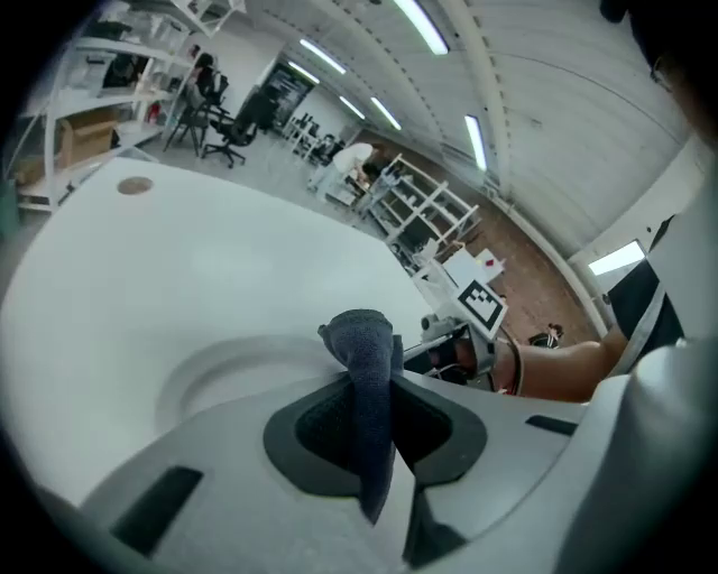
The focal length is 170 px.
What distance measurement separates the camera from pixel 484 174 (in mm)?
2984

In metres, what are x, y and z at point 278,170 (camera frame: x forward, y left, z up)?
(2.489, 1.524, 2.058)

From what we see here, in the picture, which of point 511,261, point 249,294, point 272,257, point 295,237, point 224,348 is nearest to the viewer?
point 224,348

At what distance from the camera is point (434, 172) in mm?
4120

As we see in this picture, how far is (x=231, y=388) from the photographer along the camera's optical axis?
0.108 meters

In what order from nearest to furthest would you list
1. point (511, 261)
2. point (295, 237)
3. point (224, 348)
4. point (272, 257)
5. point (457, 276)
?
1. point (224, 348)
2. point (272, 257)
3. point (295, 237)
4. point (457, 276)
5. point (511, 261)

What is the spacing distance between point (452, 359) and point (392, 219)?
4913 mm

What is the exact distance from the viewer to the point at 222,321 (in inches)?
5.29

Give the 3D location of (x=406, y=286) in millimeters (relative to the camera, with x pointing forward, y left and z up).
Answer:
(537, -135, 0)

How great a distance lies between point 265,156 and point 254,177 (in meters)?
1.157

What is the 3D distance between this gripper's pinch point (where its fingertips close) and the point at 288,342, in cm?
11.1

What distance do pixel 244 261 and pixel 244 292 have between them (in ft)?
0.154

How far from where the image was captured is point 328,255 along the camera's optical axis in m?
0.336

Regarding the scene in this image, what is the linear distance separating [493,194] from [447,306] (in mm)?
4685

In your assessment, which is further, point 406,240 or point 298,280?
point 406,240

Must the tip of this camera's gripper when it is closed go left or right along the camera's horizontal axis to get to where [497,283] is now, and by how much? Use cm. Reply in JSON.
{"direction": "right", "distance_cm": 290.4}

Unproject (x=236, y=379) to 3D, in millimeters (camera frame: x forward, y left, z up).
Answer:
(115, 111, -80)

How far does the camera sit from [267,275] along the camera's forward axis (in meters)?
0.205

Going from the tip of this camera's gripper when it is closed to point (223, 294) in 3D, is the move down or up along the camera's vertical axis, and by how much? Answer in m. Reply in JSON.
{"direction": "up", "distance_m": 0.045}

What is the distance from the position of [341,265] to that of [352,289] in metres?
0.062

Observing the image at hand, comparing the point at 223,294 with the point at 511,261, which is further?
the point at 511,261

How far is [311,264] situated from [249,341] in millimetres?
169

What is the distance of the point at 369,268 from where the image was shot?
43.0cm

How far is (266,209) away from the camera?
0.919 feet

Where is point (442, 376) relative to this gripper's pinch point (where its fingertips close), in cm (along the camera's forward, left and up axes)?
(6.8, -8.4, -5.3)

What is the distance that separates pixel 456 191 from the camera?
149.55 inches

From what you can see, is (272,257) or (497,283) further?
(497,283)
